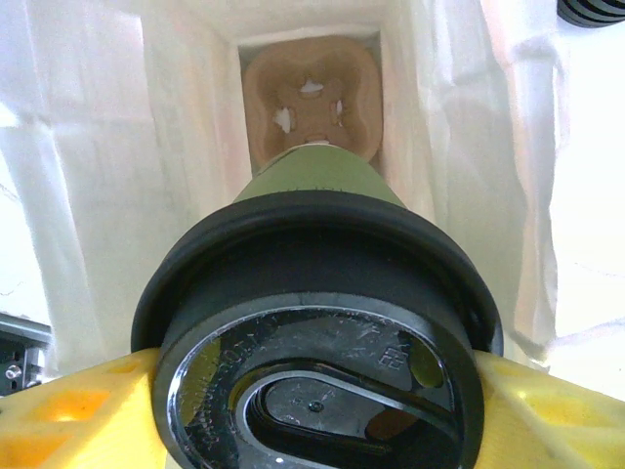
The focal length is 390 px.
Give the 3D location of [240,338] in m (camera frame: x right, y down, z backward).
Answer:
(-0.014, 0.021, -0.078)

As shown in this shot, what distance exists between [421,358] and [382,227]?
0.03 metres

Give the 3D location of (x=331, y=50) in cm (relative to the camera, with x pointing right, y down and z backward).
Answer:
(1.7, -15.1, -31.4)

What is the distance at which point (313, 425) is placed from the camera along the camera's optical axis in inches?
3.63

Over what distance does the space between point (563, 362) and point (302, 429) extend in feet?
1.26

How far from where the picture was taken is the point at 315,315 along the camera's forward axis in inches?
2.98

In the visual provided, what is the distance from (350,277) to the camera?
72 mm

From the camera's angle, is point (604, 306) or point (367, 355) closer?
point (367, 355)

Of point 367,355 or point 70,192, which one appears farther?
point 70,192

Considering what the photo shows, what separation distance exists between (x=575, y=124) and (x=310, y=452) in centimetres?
36.1

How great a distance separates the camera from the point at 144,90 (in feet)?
1.13

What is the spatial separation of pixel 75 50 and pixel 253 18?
0.537 feet

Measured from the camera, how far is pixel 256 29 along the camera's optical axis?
0.33 metres

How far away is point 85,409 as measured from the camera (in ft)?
0.24

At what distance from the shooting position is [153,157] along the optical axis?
14.03 inches

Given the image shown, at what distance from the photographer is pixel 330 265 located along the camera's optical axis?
0.242 feet
